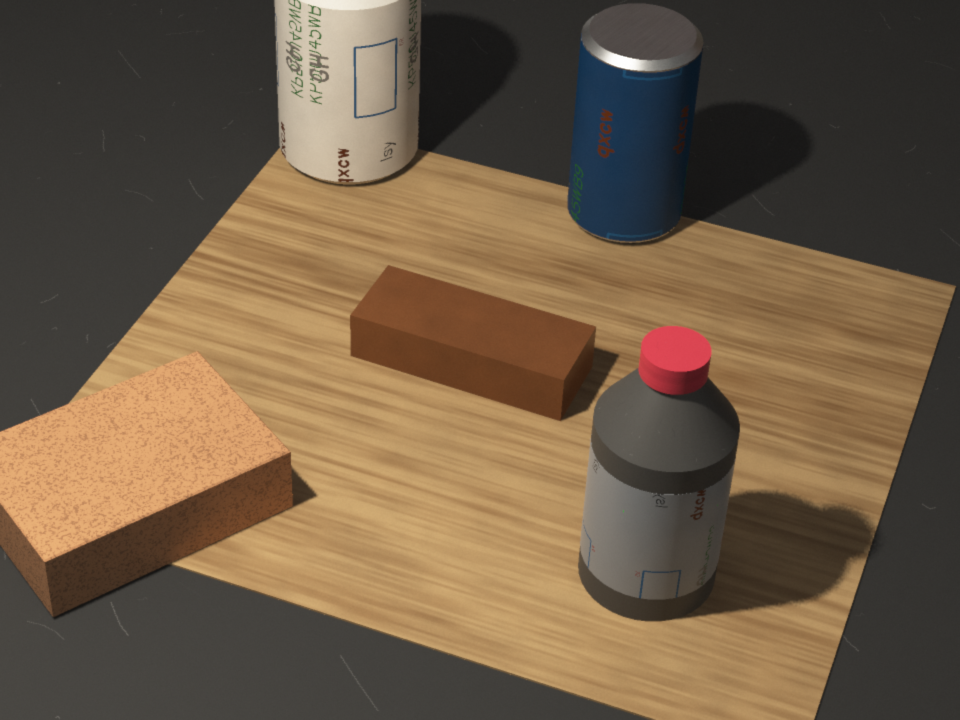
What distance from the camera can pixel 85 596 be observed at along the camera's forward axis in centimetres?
89.9

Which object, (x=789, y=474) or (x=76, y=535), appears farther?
(x=789, y=474)

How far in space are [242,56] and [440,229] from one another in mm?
219

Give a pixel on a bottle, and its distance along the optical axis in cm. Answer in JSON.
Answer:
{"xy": [658, 482], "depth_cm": 84.8}

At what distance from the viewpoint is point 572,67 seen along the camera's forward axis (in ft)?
4.139

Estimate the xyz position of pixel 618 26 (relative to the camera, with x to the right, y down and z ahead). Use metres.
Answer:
(0.075, -0.180, 1.066)

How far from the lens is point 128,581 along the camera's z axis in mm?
911

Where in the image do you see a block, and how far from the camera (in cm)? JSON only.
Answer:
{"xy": [473, 342], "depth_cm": 100.8}

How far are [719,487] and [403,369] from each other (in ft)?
0.740

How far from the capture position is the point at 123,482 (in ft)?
2.980

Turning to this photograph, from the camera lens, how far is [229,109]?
121.1 cm

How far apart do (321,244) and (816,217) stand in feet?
0.945

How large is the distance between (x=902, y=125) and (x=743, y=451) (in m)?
0.327

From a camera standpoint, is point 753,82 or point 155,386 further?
point 753,82

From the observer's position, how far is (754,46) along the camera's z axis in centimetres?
128.9

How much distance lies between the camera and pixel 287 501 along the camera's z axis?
0.948m

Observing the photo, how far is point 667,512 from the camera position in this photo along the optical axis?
860mm

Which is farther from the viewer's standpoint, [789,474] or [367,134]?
[367,134]

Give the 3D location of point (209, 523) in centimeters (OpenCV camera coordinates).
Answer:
(-12.6, 7.6, 92.3)
